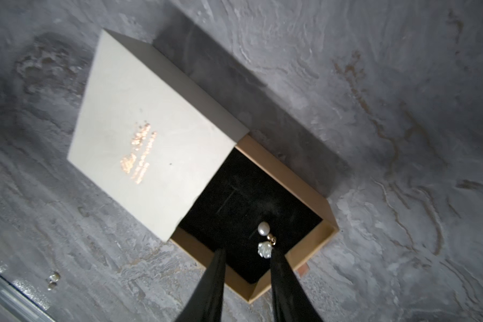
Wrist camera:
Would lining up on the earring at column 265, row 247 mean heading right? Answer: yep
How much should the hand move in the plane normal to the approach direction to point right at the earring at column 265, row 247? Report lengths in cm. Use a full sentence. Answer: The in-plane displacement from the gripper axis to the earring at column 265, row 247 amounts to 1.1 cm to the right and 2.3 cm down.
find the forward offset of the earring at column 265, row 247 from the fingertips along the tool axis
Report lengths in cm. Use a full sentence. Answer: The approach depth from the fingertips to the earring at column 265, row 247 is about 2.6 cm.
